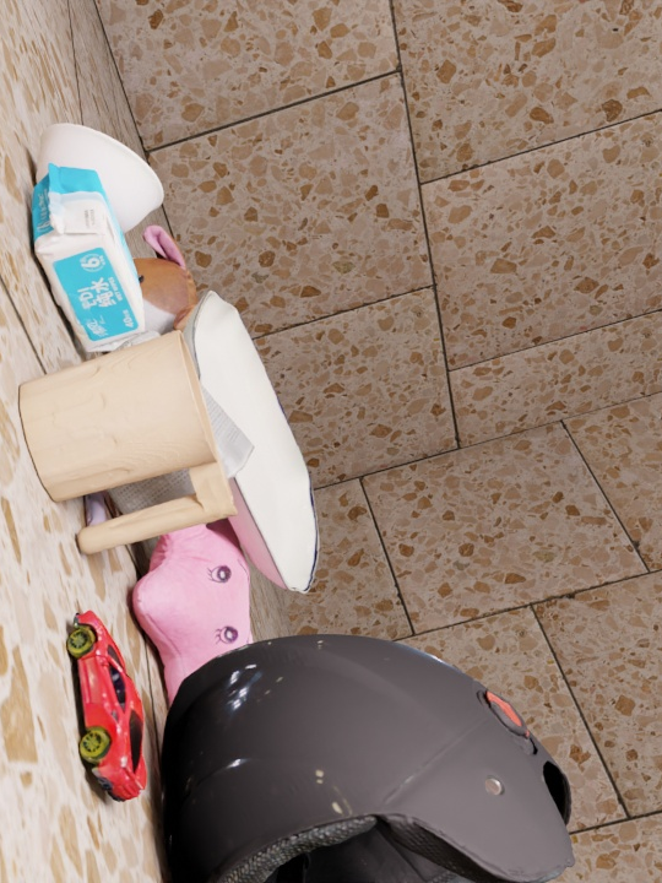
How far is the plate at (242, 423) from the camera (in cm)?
92.5
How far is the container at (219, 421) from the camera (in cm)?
78.1
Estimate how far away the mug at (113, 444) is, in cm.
69.9
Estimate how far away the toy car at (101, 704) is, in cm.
61.5
